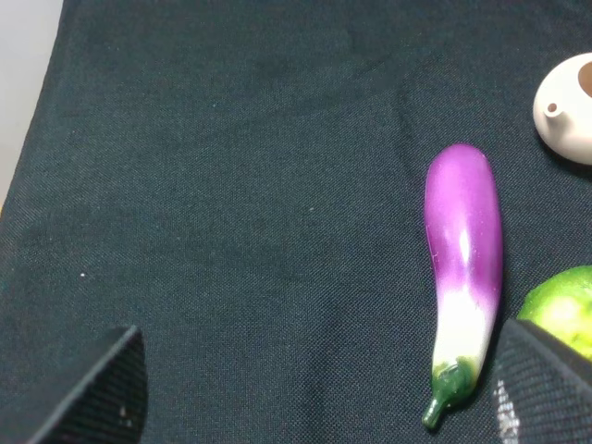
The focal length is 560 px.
I want to know how far the purple eggplant at x=462, y=269 is from the camera.
roughly 355 mm

Now determine: the surface at x=90, y=224 or the surface at x=579, y=268, which is farther from the camera?
the surface at x=90, y=224

Where along the depth axis is the surface at x=153, y=73, counting from the camera?
roughly 501 mm

The surface at x=228, y=180 to the purple eggplant at x=462, y=269, how far?
roughly 187 mm

If I'm looking through this camera, how far away is the surface at x=228, y=180?
roughly 437 mm

Let me know the depth of the surface at x=93, y=263.
roughly 402 mm

Depth estimate for the surface at x=427, y=185, please.
roughly 404 mm

